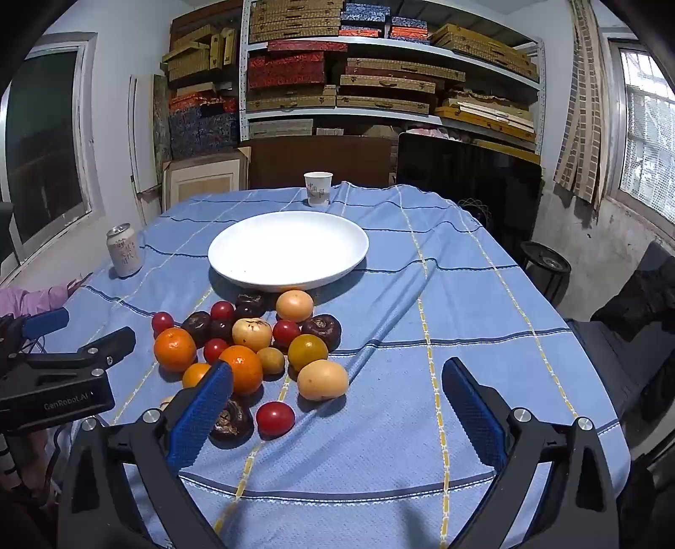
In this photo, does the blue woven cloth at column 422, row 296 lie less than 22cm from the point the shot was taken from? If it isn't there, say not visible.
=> no
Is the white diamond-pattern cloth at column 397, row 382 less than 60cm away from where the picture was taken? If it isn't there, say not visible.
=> not visible
